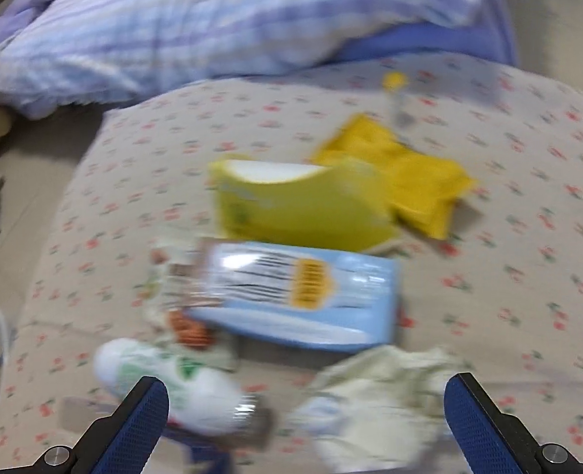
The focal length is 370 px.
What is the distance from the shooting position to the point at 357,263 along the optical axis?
0.657 ft

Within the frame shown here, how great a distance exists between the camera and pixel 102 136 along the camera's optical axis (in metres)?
0.43

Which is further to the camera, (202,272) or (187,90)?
(187,90)

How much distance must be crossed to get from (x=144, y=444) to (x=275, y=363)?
0.15 meters

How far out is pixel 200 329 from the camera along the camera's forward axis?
0.761 ft

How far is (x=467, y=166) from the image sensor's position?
0.883 feet

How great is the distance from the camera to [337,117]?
1.068 ft

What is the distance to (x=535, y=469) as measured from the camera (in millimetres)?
46

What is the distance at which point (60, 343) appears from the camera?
0.26 metres

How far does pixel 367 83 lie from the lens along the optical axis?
0.34 meters

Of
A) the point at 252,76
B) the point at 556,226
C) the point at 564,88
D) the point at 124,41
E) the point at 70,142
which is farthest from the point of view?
the point at 70,142

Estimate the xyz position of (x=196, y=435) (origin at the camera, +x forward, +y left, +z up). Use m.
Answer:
(0.194, 0.059, -0.118)

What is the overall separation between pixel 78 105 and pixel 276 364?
1.35 meters

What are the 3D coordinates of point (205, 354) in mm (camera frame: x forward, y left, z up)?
(218, 55, -72)

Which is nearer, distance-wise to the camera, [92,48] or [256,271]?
[256,271]

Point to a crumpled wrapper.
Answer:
(373, 416)

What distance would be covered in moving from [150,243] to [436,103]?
0.28 m

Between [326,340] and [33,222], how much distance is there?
1.05m
